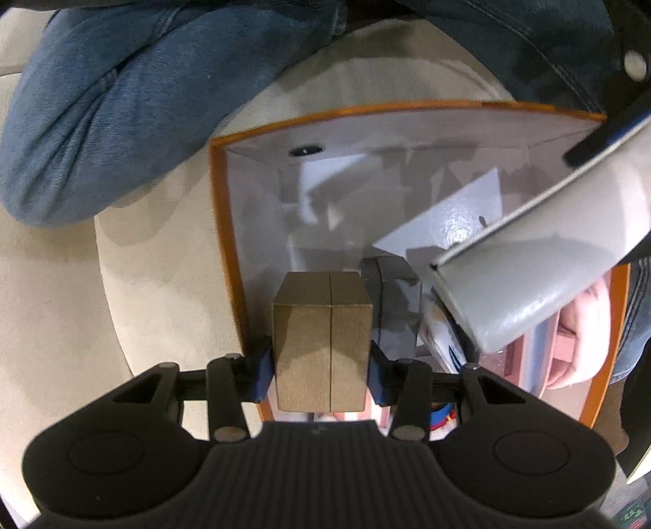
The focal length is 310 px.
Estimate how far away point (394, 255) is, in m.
0.22
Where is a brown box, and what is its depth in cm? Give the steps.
Pixel: (322, 311)
Edges: (273, 342), (369, 341)
Size in pixels = √((369 - 273)² + (342 - 341)²) = 96 px
Physical size ≈ 3.8 cm
Depth = focal length · physical size / size in pixels = 310 · 3.8 / 96 = 12.3 cm
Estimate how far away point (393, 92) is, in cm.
21.1
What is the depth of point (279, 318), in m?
0.12
